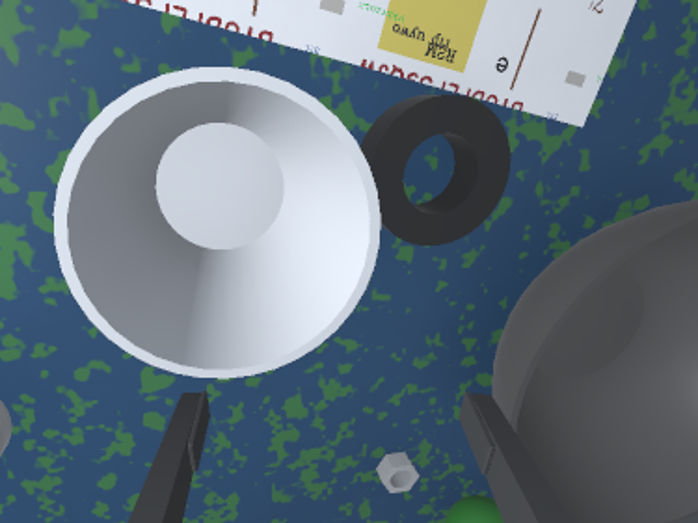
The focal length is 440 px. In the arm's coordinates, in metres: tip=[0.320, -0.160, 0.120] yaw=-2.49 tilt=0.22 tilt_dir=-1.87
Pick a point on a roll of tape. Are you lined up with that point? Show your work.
Roll of tape: at (469, 174)
Going straight down, the gripper lands at: (288, 288)
Gap right in the image ~ 0.076 m
Gap up in the image ~ 0.053 m
Image right, in the arm's axes = (cos(yaw), sin(yaw)) = (cos(-2.49), sin(-2.49)) = (-0.795, -0.606)
Image up, in the arm's axes = (-sin(yaw), cos(yaw)) = (0.606, -0.795)
Move = gap right * image right + gap up * image up = 0.076 * (-0.795, -0.606) + 0.053 * (0.606, -0.795) = (-0.028, -0.088) m
Goal = tip + move = (0.320, -0.160) + (-0.028, -0.088) = (0.292, -0.248) m
Length of the move = sqrt((-0.028)**2 + (-0.088)**2) = 0.092 m
Lined up (within 0.02 m)? 0.092 >= 0.02, so no
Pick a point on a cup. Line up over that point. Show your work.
Cup: at (216, 222)
Going straight down, the gripper lands at: (288, 288)
Gap right in the image ~ -0.031 m
Gap up in the image ~ 0.035 m
Image right, in the arm's axes = (cos(yaw), sin(yaw)) = (cos(-2.49), sin(-2.49)) = (-0.795, -0.606)
Image up, in the arm's axes = (-sin(yaw), cos(yaw)) = (0.606, -0.795)
Move = gap right * image right + gap up * image up = -0.031 * (-0.795, -0.606) + 0.035 * (0.606, -0.795) = (0.046, -0.009) m
Goal = tip + move = (0.320, -0.160) + (0.046, -0.009) = (0.366, -0.169) m
Length of the move = sqrt(0.046**2 + (-0.009)**2) = 0.047 m
Lined up before the move (within 0.02 m)? 0.047 >= 0.02, so no
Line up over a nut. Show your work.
Nut: at (401, 479)
Going straight down, the gripper lands at: (288, 288)
Gap right in the image ~ 0.064 m
Gap up in the image ~ -0.123 m
Image right, in the arm's axes = (cos(yaw), sin(yaw)) = (cos(-2.49), sin(-2.49)) = (-0.795, -0.606)
Image up, in the arm's axes = (-sin(yaw), cos(yaw)) = (0.606, -0.795)
Move = gap right * image right + gap up * image up = 0.064 * (-0.795, -0.606) + (-0.123) * (0.606, -0.795) = (-0.125, 0.059) m
Goal = tip + move = (0.320, -0.160) + (-0.125, 0.059) = (0.195, -0.101) m
Length of the move = sqrt((-0.125)**2 + 0.059**2) = 0.138 m
Lined up before the move (within 0.02 m)? 0.138 >= 0.02, so no
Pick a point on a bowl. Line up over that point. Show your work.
Bowl: at (644, 365)
Going straight down, the gripper lands at: (288, 288)
Gap right in the image ~ 0.202 m
Gap up in the image ~ -0.058 m
Image right, in the arm's axes = (cos(yaw), sin(yaw)) = (cos(-2.49), sin(-2.49)) = (-0.795, -0.606)
Image up, in the arm's axes = (-sin(yaw), cos(yaw)) = (0.606, -0.795)
Move = gap right * image right + gap up * image up = 0.202 * (-0.795, -0.606) + (-0.058) * (0.606, -0.795) = (-0.196, -0.076) m
Goal = tip + move = (0.320, -0.160) + (-0.196, -0.076) = (0.124, -0.236) m
Length of the move = sqrt((-0.196)**2 + (-0.076)**2) = 0.210 m
Lined up before the move (within 0.02 m)? 0.210 >= 0.02, so no
